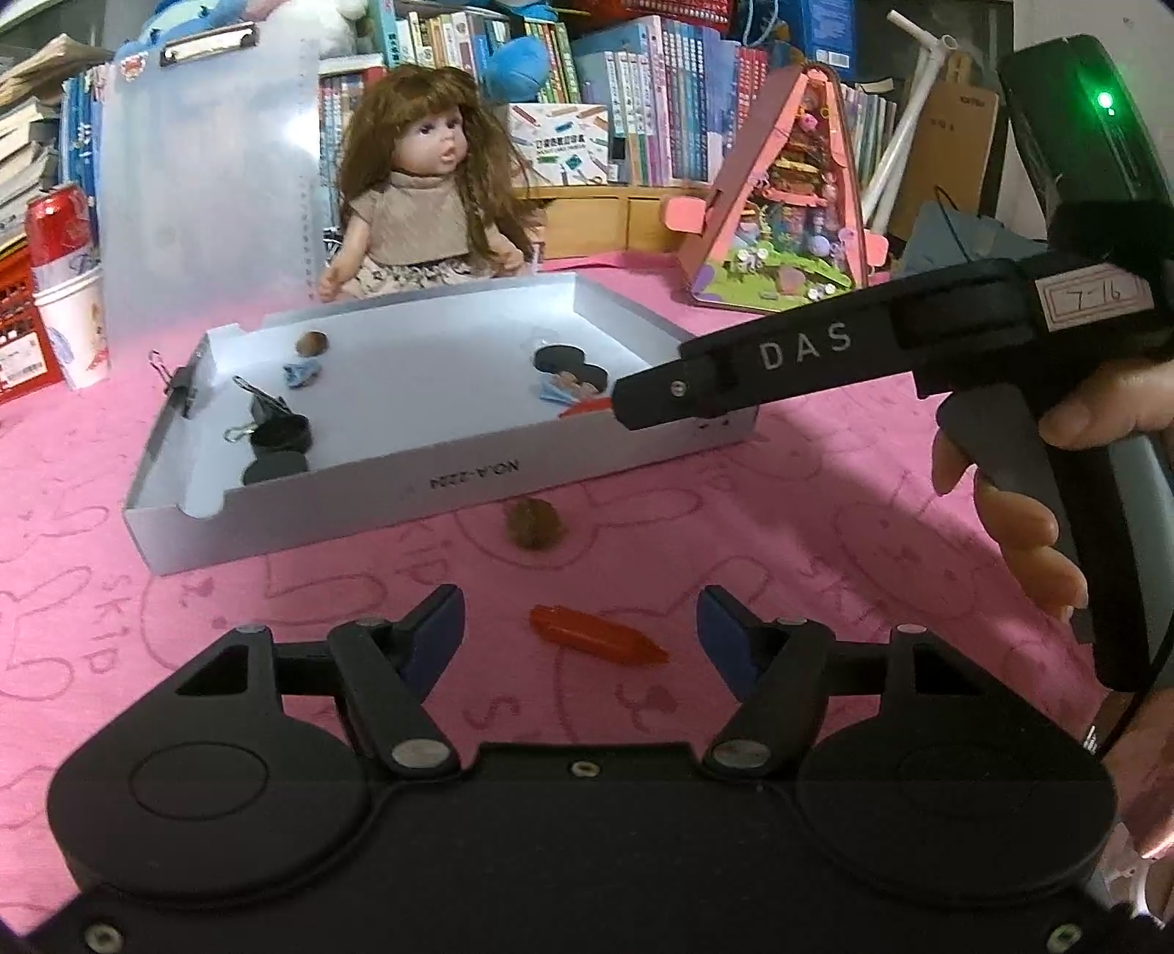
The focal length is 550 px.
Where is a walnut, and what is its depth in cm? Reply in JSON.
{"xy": [535, 522], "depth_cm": 20.5}
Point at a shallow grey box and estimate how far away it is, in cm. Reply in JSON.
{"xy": [381, 477], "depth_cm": 19.8}
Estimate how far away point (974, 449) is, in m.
0.127
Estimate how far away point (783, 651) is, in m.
0.085
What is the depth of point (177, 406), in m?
0.243
